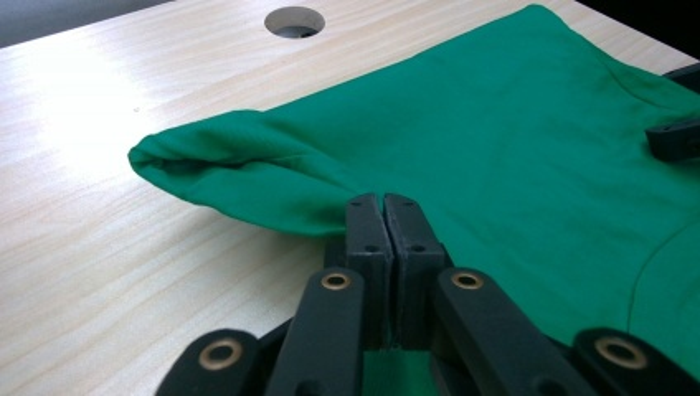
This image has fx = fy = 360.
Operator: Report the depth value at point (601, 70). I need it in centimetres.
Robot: ~27.0 centimetres
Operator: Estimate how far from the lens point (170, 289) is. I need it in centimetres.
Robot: ~16.4 centimetres
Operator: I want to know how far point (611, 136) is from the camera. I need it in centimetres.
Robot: ~24.0 centimetres
